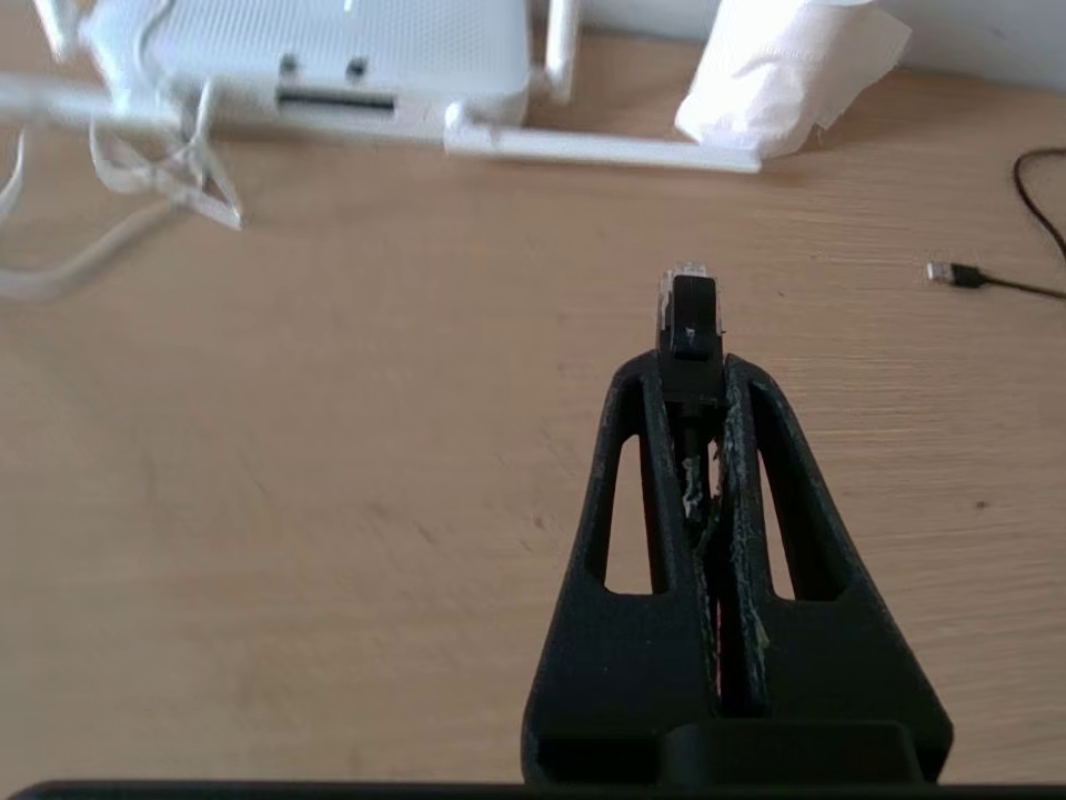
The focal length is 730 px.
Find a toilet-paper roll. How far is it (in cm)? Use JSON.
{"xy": [798, 51], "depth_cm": 36.2}
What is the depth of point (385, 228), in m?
0.348
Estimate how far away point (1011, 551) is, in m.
0.326
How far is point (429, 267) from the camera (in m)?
0.341
